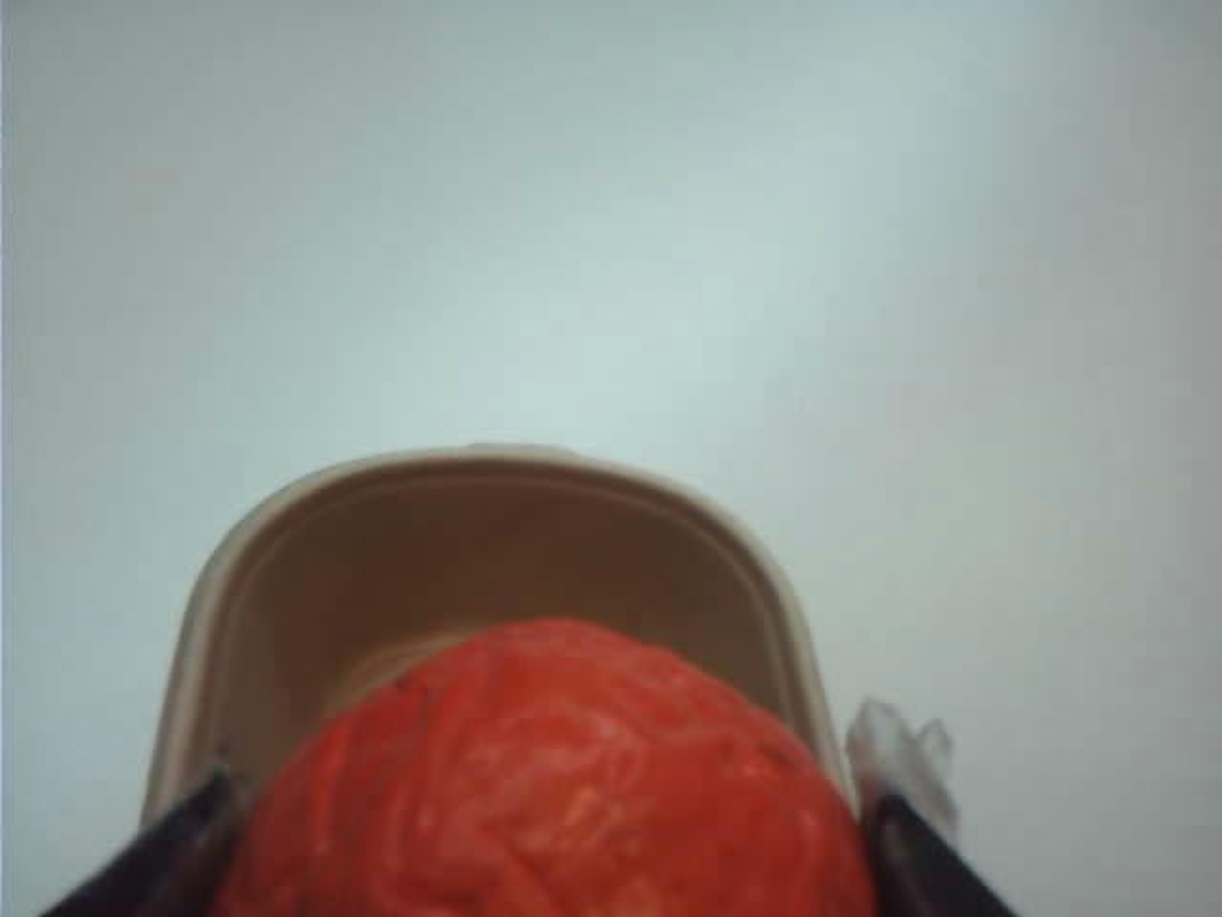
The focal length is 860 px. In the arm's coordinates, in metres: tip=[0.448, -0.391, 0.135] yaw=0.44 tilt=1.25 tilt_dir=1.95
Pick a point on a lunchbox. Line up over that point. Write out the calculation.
Lunchbox: pixel (478, 518)
Where the gripper would land: (542, 808)
Gap right in the image ≈ -0.014 m
Gap up in the image ≈ 0.078 m
Image right, in the arm's axes = (cos(yaw), sin(yaw)) = (cos(0.44), sin(0.44)) = (0.905, 0.426)
Image up, in the arm's axes = (-sin(yaw), cos(yaw)) = (-0.426, 0.905)
Move = gap right * image right + gap up * image up = -0.014 * (0.905, 0.426) + 0.078 * (-0.426, 0.905) = (-0.046, 0.065) m
New position = tip + move = (0.448, -0.391) + (-0.046, 0.065) = (0.402, -0.326) m
Distance to move = sqrt((-0.046)^2 + 0.065^2) = 0.080 m
Lined up to begin with (within 0.02 m)? 0.080 >= 0.02, so no
